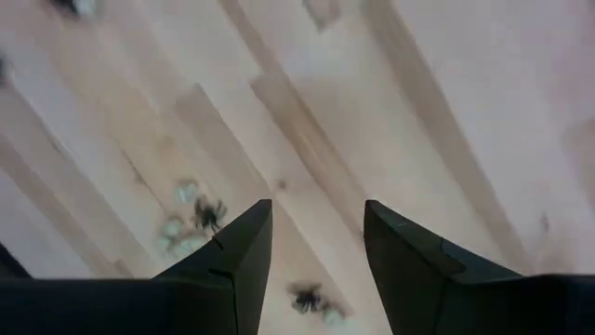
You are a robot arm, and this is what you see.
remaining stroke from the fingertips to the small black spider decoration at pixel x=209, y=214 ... 113 mm.
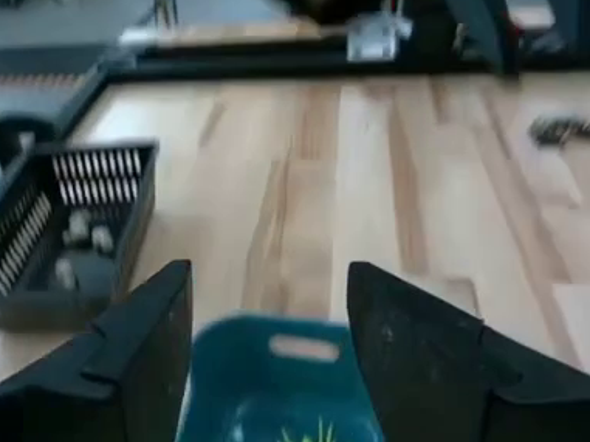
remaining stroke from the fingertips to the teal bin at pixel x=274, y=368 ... 111 mm.
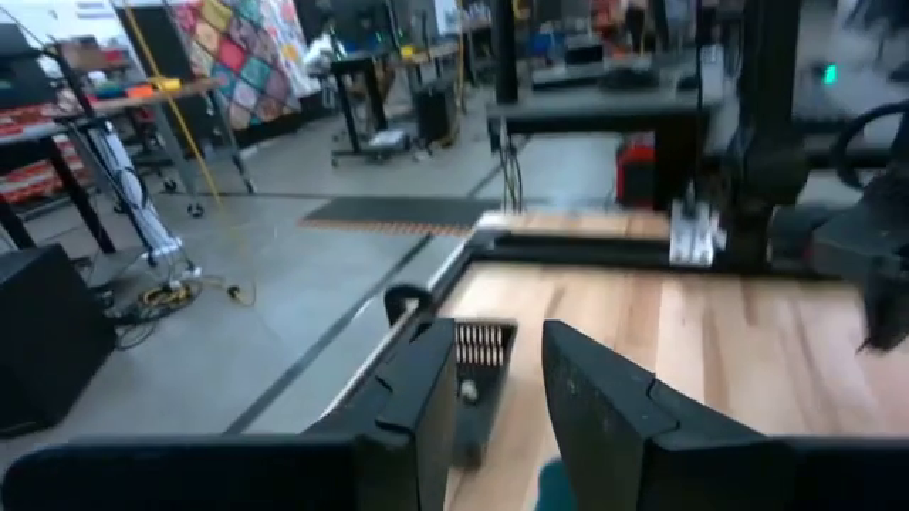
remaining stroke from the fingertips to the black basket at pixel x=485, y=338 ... 336 mm.
